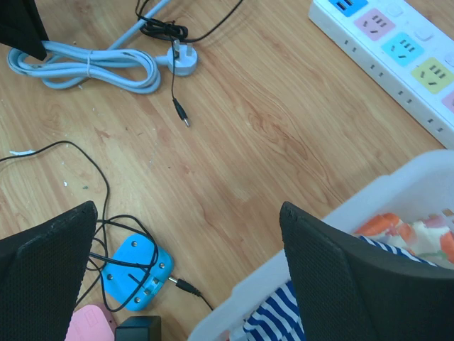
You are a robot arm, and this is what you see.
In the image, should the white perforated plastic basket near (447, 184) move up or down to reach the blue-and-white striped cloth near (274, 323)? Answer: Down.
camera frame: the location of the orange-patterned cloth near (424, 237) relative to the blue-and-white striped cloth near (274, 323), as left/right, up/down, forward/back distances? I need it in meters. Answer: Right by 0.129 m; up by 0.061 m; forward by 0.019 m.
Which lateral direction increases the gripper's distance from the white perforated plastic basket near (447, 184)? Answer: Left.
If we drive the gripper forward 0.09 m, do the fingertips go past the point where they'd be even with the white perforated plastic basket near (447, 184)? (Y/N) Answer: Y.
